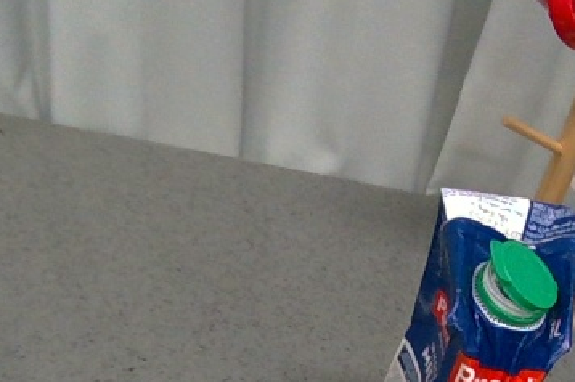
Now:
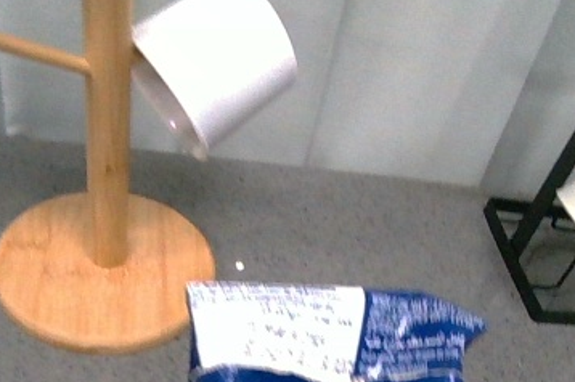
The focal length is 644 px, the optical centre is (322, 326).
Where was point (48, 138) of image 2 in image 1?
hidden
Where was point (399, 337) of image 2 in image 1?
moved
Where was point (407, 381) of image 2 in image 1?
moved
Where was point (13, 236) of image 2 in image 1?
hidden
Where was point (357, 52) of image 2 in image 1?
out of view
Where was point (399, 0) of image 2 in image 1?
out of view
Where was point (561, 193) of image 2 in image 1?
out of view
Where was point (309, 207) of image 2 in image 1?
out of view
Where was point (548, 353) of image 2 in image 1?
out of view
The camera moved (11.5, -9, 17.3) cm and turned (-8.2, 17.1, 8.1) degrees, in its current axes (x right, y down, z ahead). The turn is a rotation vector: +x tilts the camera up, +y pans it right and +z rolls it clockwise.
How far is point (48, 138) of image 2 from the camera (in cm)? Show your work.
Match in image 1: hidden, so can't triangulate
Depth: about 46.7 cm
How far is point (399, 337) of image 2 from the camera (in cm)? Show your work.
Match in image 1: it moved, so can't triangulate
Depth: about 13.6 cm
